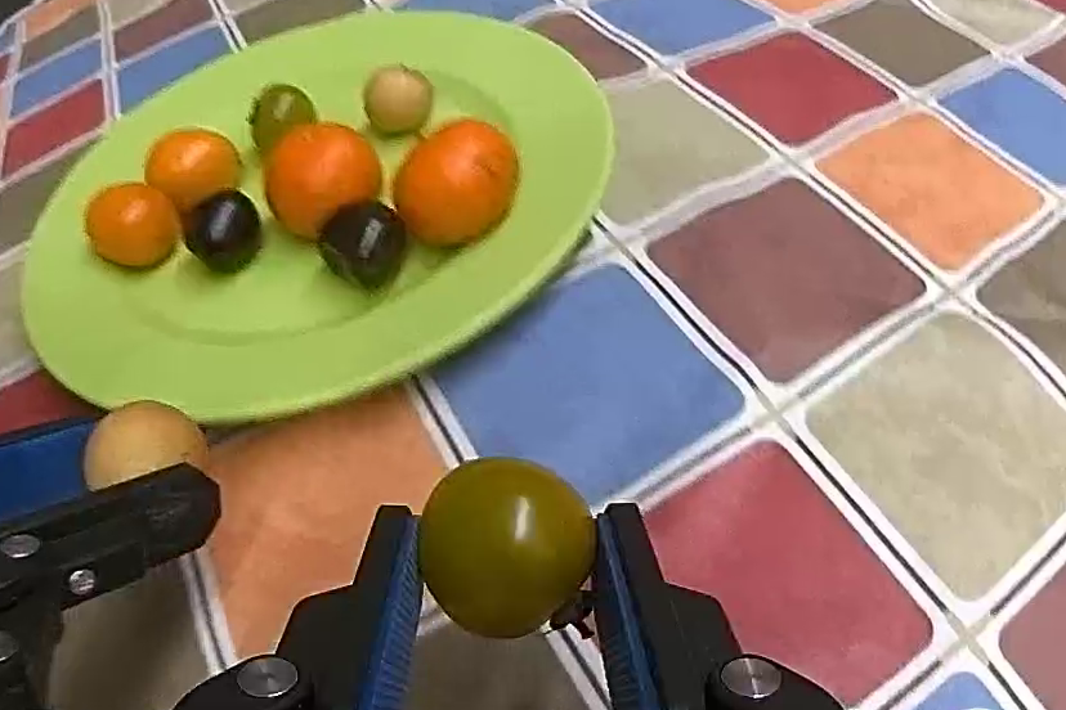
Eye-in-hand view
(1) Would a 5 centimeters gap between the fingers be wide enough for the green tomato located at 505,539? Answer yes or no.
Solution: yes
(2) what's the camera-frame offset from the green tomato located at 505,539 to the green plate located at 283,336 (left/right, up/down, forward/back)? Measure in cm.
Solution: left: 6.6 / up: 2.5 / forward: 11.9
